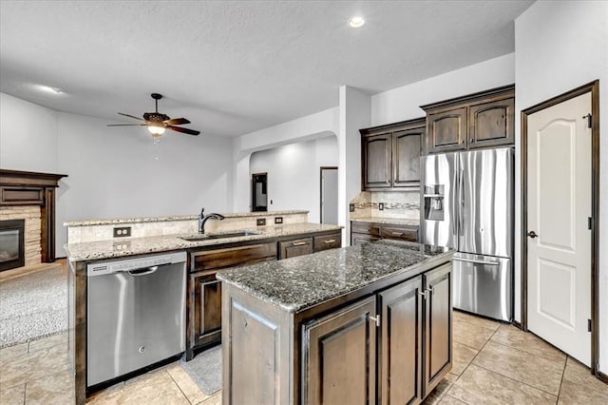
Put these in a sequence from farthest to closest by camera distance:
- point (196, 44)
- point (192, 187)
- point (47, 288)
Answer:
1. point (192, 187)
2. point (47, 288)
3. point (196, 44)

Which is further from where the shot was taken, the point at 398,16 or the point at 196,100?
the point at 196,100

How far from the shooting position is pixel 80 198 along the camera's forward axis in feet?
19.0

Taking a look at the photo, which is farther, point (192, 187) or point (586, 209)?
point (192, 187)

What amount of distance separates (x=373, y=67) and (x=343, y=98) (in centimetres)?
76

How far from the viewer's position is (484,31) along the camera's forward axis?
2939 millimetres

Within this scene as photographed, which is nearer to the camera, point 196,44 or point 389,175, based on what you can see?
point 196,44

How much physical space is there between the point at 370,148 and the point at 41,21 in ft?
13.1

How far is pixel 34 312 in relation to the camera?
320 cm

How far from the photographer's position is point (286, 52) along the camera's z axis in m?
3.34

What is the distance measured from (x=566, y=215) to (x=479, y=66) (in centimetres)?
223

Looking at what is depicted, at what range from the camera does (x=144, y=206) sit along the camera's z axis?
6652 millimetres

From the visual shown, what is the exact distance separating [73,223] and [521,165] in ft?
12.8

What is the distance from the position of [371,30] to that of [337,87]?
1542 mm

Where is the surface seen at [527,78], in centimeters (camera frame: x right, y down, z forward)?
(211, -117, 274)

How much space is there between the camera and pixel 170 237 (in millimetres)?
2611

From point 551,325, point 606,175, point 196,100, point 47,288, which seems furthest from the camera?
point 196,100

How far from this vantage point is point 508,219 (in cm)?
290

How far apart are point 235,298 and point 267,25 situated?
2617mm

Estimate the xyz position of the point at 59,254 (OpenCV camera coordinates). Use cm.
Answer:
(-473, 100, 562)

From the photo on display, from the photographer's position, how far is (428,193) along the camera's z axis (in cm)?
354

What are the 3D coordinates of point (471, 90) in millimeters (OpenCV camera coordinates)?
(2145, -1428, 3721)

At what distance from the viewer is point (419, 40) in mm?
3082
